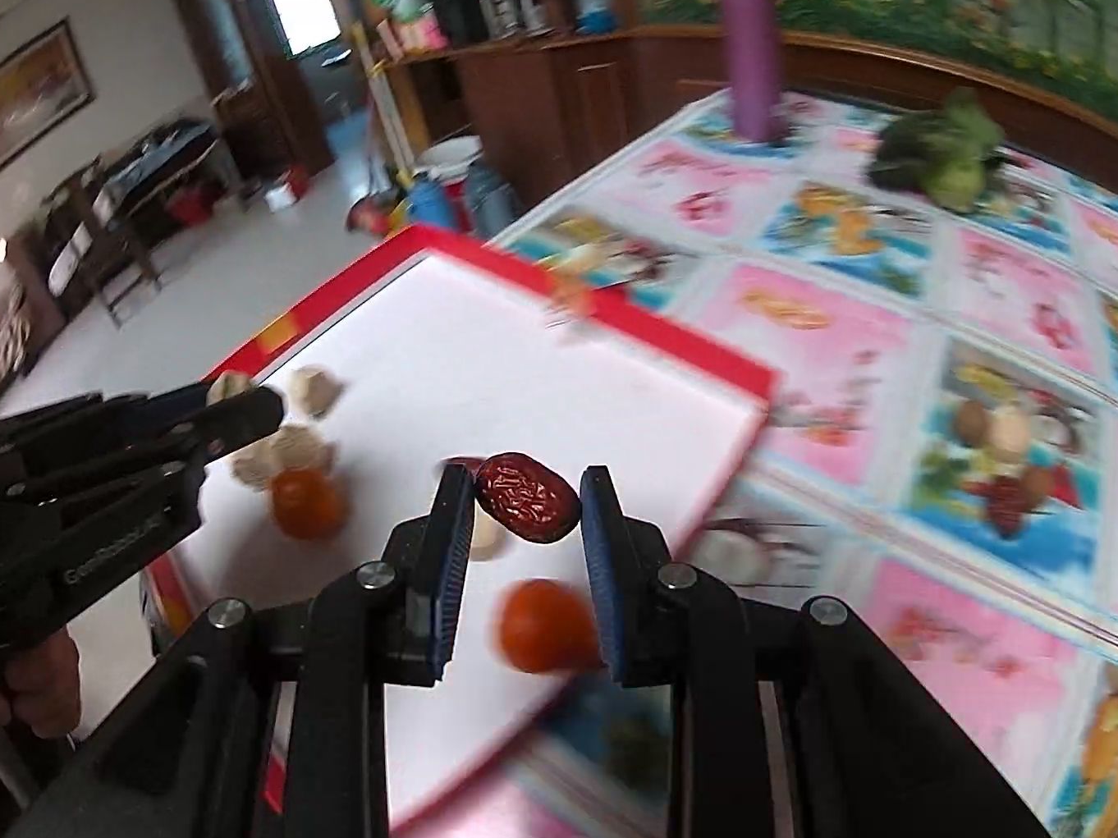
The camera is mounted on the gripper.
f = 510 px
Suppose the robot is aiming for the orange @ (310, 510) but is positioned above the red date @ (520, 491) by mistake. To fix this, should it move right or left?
left

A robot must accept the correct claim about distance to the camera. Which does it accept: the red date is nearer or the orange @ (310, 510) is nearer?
the red date is nearer

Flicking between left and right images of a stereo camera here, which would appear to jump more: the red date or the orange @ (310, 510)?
the red date

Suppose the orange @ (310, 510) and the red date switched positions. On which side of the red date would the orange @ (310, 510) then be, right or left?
right

